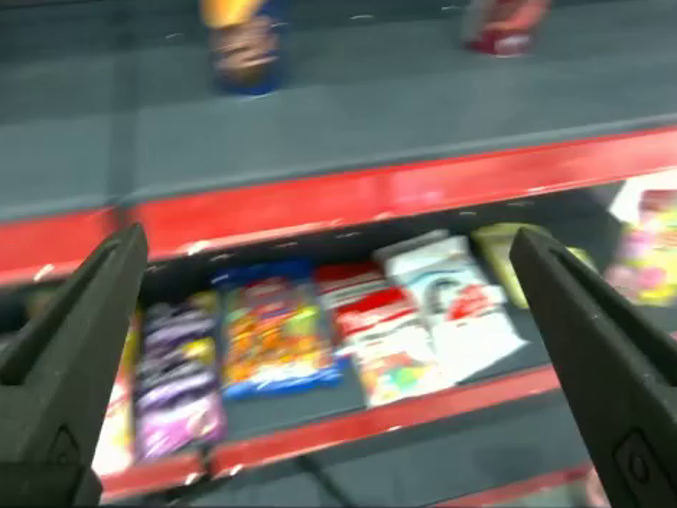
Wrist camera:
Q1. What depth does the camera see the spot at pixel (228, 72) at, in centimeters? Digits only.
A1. 43.8

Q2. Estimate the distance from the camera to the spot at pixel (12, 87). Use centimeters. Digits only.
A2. 46.8

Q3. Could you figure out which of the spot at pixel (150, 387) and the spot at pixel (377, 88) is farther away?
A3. spot at pixel (150, 387)

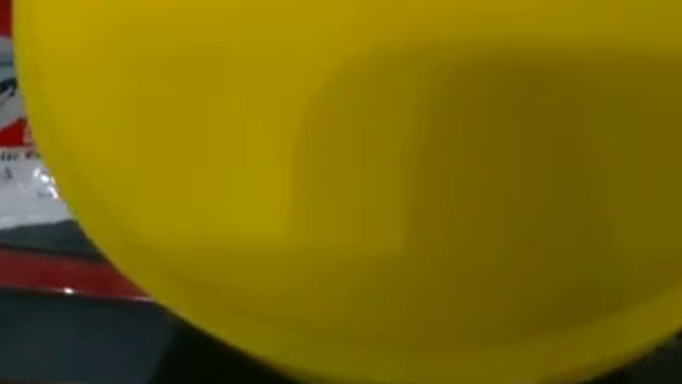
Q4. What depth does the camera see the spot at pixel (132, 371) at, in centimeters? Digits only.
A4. 106.2

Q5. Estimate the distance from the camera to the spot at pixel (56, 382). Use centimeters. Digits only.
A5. 105.7

